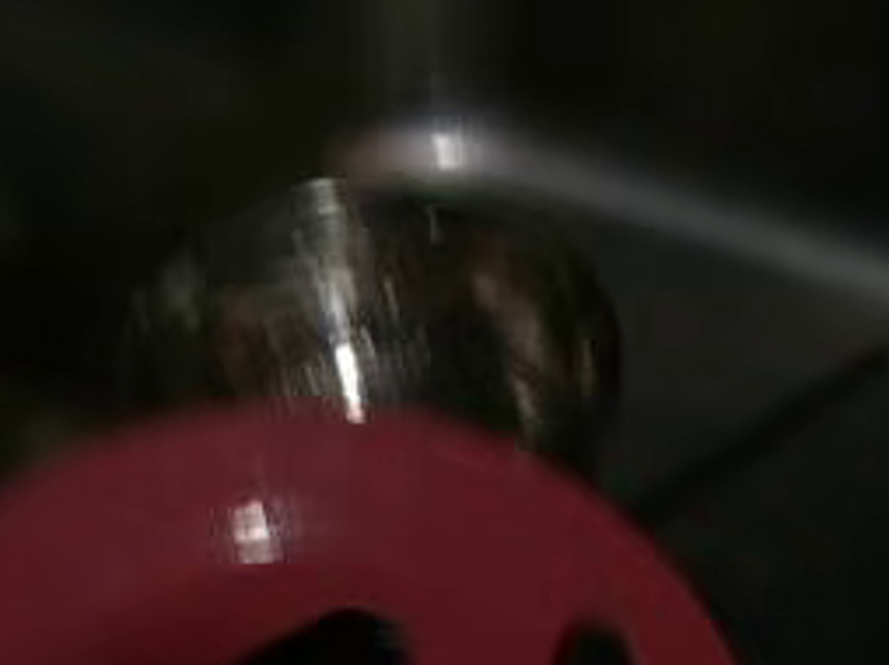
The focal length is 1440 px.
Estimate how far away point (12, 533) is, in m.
0.310
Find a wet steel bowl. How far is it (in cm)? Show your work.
Location: (348, 299)
Edges: (160, 278), (617, 347)
Apparent size = sqrt((617 - 160)^2 + (347 - 278)^2) = 462 px
True size ≈ 12.8 cm
Distance = focal length * true size / apparent size = 1440 * 12.8 / 462 = 39.9 cm
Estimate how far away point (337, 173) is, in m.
0.503
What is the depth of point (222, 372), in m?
0.399
